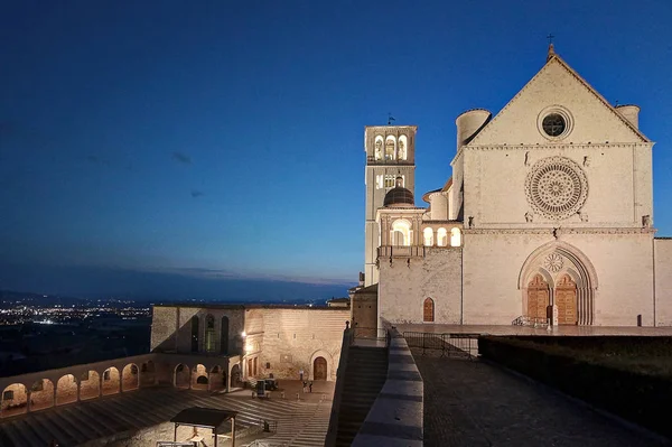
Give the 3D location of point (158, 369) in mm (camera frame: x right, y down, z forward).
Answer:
(-13752, 11279, 36281)

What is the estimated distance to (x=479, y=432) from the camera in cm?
710

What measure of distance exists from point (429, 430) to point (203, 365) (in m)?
31.5

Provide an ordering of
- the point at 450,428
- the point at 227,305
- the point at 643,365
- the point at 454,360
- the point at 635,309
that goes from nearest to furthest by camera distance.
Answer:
the point at 450,428, the point at 643,365, the point at 454,360, the point at 635,309, the point at 227,305

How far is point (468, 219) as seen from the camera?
27.4 meters

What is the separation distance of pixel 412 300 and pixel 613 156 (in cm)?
1417

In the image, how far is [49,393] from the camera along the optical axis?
29.3m

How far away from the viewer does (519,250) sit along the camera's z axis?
27.1m

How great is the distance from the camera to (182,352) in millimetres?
37844

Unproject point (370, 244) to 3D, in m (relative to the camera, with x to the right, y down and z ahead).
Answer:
(3.19, 1.99, 43.78)

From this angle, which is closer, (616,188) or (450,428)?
(450,428)

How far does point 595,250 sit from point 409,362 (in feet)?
70.0

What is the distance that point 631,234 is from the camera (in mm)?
26625

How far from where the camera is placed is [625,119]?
26.9 metres

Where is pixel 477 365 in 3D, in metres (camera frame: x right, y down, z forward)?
(4.43, 4.44, 14.63)

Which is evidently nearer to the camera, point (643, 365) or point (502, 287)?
point (643, 365)

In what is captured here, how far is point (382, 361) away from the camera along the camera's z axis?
15.7m

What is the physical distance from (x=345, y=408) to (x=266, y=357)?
2510cm

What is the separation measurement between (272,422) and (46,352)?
4522cm

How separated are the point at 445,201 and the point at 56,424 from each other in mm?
28919

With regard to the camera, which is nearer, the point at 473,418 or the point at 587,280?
the point at 473,418

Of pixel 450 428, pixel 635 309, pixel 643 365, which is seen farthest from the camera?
pixel 635 309

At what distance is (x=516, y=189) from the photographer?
27422 millimetres
